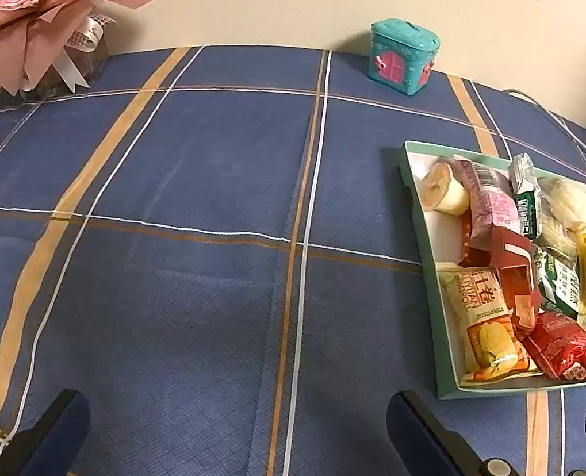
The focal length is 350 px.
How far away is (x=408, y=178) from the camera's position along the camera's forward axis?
1.011 ft

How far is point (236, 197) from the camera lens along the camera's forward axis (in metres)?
0.31

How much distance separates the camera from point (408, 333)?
9.46 inches

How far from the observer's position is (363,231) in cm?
29.1

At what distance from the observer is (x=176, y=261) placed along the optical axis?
0.869ft

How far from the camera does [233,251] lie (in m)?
0.27

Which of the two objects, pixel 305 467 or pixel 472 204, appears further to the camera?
pixel 472 204

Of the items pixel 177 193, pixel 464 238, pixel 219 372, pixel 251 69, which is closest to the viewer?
pixel 219 372

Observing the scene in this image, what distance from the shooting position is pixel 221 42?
51.1 centimetres

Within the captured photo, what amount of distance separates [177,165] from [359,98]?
0.784 ft

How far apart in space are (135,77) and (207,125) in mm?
198

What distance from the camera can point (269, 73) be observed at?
44.7 centimetres

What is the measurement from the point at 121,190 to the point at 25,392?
20.5 centimetres

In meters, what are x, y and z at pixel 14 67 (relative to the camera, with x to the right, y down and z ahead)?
(-0.343, -0.246, 0.315)

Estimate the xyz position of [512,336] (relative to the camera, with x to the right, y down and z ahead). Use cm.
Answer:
(14.9, 5.7, 19.5)

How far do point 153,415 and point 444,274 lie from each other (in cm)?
22.6

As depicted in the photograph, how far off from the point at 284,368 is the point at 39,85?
22.05 inches

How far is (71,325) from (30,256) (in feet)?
0.32

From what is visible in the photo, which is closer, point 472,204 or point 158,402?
point 158,402

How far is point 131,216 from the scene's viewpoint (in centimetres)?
29.1

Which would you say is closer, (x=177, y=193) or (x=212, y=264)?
(x=212, y=264)

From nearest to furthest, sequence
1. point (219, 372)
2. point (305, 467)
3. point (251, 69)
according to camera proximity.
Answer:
point (305, 467), point (219, 372), point (251, 69)

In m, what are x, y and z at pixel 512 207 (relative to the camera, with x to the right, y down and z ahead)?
(0.186, -0.032, 0.256)
